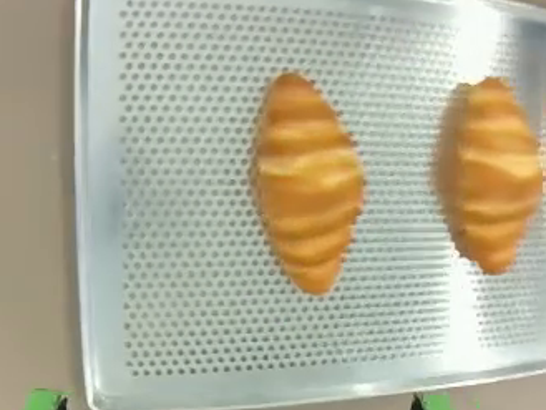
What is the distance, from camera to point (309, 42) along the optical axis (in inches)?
15.98

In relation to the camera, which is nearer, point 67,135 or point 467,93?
point 67,135

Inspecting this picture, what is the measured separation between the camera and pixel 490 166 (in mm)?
404

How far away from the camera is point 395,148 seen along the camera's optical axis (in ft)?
1.409

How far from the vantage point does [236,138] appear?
0.400 metres

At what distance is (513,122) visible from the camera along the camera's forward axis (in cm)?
40.8

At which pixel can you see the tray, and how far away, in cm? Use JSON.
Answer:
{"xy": [156, 324], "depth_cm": 40.0}

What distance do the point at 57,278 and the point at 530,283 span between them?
371 millimetres

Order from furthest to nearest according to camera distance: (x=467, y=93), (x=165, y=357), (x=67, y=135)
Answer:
(x=467, y=93) > (x=165, y=357) > (x=67, y=135)

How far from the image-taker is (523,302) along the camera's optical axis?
0.473 metres

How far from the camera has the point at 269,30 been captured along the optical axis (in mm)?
398

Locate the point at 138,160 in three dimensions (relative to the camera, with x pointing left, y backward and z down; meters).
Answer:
(0.087, -0.386, -0.030)

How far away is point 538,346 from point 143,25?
1.347 ft

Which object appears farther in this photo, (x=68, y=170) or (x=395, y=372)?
(x=395, y=372)

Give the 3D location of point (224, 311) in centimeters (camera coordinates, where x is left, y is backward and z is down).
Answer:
(3.3, -41.1, 7.3)

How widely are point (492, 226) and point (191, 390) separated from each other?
0.245 meters

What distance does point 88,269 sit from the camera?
0.385 m

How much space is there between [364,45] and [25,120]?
0.778 feet
